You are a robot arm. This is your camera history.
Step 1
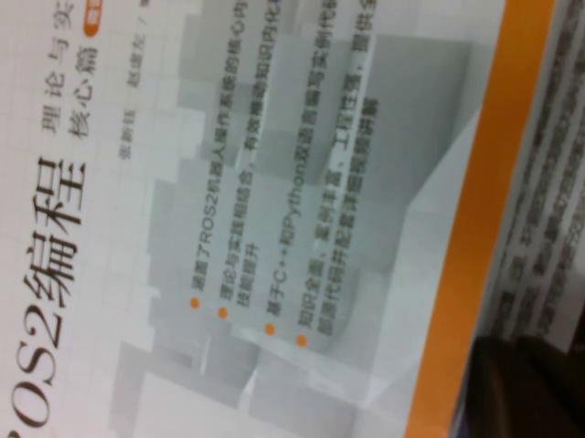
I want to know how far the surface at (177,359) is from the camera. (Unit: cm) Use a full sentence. The distance between the camera and the surface at (177,359) comes out to 15.1 cm.
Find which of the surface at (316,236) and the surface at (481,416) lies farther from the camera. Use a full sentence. Out of the surface at (316,236) and the surface at (481,416), the one further from the camera is the surface at (316,236).
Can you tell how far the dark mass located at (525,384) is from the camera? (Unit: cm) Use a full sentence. The camera is separated from the dark mass located at (525,384) by 9.4 cm.
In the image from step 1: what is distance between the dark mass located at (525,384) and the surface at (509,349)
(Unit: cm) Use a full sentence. A string stretched from the dark mass located at (525,384) to the surface at (509,349) would measure 1.4 cm.
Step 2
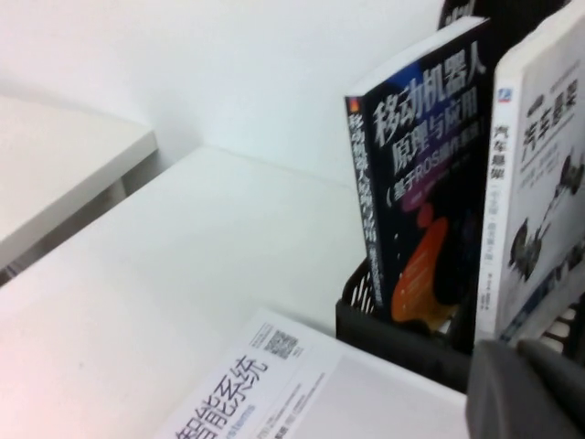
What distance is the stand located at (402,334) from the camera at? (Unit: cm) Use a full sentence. Judging by eye, the stand located at (402,334) is 39.7 cm from the camera.
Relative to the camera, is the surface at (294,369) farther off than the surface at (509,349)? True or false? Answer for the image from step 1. True
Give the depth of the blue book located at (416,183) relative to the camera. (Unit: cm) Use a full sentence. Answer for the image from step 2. Measured from the camera, the blue book located at (416,183) is 39.8 cm away.
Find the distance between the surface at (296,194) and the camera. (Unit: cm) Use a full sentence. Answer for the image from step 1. The depth at the surface at (296,194) is 13.1 cm.
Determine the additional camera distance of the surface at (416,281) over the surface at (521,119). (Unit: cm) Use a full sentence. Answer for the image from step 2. The distance from the camera to the surface at (416,281) exceeds that to the surface at (521,119) by 13.6 cm.
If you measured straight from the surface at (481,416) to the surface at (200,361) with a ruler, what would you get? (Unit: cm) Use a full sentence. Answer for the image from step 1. distance from the surface at (481,416) to the surface at (200,361) is roughly 7.3 cm
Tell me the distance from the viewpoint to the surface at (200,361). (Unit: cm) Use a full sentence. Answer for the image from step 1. The picture puts the surface at (200,361) at a depth of 14.8 cm.
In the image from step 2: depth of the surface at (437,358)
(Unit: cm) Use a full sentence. Looking through the camera, the surface at (437,358) is about 38.9 cm away.
